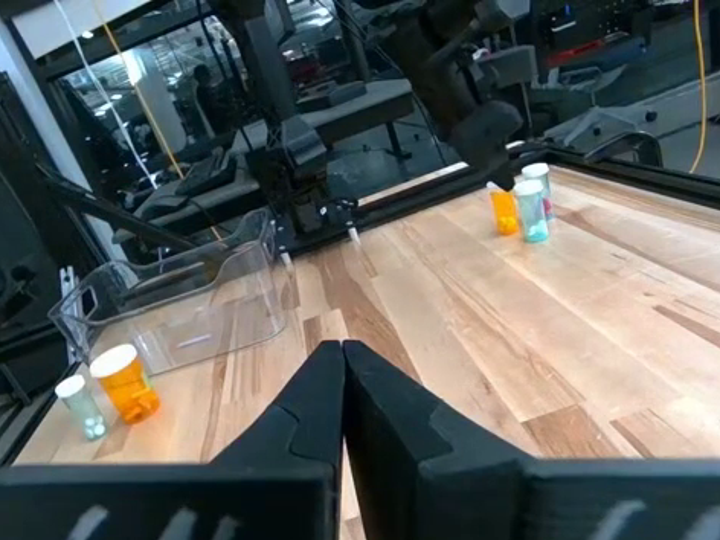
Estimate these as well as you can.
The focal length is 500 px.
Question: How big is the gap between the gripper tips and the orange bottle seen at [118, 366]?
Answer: About 392 mm

